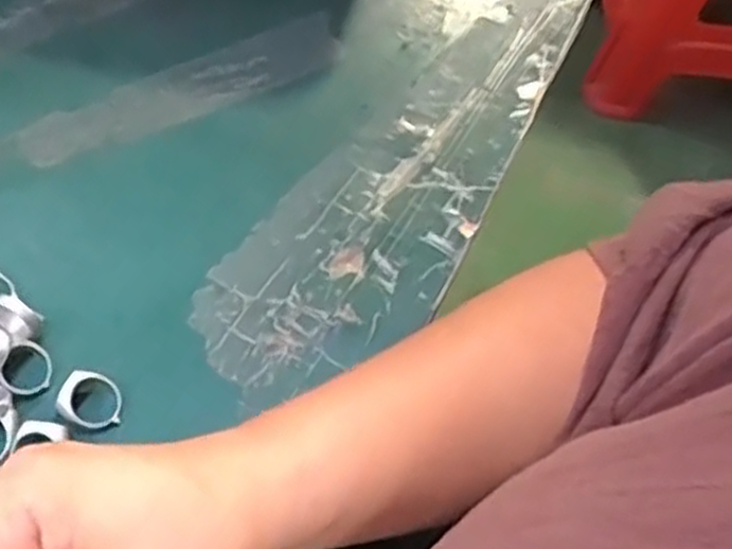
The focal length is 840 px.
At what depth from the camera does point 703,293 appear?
0.305 meters

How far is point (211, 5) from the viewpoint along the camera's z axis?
50.2cm

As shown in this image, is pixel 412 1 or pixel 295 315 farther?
pixel 412 1

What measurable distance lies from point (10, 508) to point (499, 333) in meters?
0.184

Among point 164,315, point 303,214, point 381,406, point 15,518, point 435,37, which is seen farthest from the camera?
point 435,37

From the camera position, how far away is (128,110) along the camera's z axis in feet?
1.496

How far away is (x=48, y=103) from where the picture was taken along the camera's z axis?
0.453 meters

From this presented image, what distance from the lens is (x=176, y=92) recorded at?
46.8 cm

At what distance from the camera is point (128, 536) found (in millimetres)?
221

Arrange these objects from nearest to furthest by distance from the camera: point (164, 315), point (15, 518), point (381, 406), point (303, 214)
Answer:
point (15, 518) < point (381, 406) < point (164, 315) < point (303, 214)

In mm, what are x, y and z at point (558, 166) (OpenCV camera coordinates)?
(302, -172, 1375)

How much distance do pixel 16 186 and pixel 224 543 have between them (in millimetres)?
262

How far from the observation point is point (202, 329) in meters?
0.389

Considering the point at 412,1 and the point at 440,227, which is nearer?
the point at 440,227

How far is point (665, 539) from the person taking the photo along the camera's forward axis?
0.688 feet

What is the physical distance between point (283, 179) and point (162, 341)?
0.372 feet

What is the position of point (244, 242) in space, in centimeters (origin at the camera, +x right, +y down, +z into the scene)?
(-6.2, -1.6, 42.0)

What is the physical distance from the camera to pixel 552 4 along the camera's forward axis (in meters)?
0.544

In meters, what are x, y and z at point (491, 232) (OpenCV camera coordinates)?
(0.173, -0.060, 1.214)

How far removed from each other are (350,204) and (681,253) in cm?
17.0

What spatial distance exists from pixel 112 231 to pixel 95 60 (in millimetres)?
126

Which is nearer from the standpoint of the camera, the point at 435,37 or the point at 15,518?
the point at 15,518

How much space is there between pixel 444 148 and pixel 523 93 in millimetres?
69
